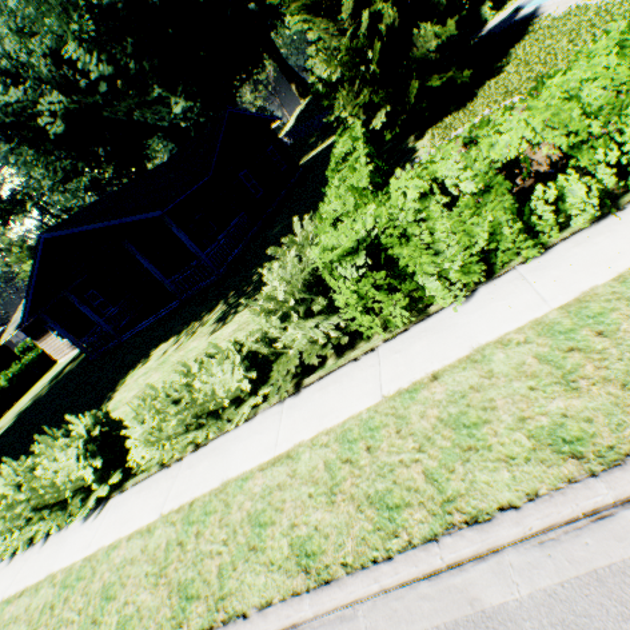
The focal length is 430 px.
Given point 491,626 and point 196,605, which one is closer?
point 491,626

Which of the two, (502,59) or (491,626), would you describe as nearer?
(491,626)

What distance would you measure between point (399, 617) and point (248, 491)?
278 centimetres

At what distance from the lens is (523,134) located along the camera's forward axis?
15.5 feet

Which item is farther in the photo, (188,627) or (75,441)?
(75,441)

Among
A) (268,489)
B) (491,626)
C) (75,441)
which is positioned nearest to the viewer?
(491,626)

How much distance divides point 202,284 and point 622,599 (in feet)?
60.4

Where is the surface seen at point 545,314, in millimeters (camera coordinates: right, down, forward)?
(2554, -12, 4533)

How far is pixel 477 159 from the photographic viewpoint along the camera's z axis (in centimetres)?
494

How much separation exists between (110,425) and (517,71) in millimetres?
15622

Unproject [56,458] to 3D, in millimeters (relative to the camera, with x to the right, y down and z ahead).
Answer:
(-4882, 2708, 8750)

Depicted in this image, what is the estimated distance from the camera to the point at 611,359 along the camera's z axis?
3607 millimetres

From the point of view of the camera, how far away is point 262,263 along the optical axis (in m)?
15.9

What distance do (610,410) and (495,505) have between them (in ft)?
3.94

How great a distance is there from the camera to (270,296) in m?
7.01

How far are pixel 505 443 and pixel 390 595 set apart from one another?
5.19 feet

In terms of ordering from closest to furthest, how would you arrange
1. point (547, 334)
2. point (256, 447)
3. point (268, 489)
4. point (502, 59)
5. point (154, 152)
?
point (547, 334) < point (268, 489) < point (256, 447) < point (502, 59) < point (154, 152)

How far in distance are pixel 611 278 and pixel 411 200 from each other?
7.73 feet

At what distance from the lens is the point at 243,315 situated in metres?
12.4

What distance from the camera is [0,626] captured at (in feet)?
24.6

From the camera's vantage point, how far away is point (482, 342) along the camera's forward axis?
4886 millimetres

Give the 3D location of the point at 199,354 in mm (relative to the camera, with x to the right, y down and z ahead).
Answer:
(-3160, 1062, 12263)

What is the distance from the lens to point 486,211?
5177 millimetres
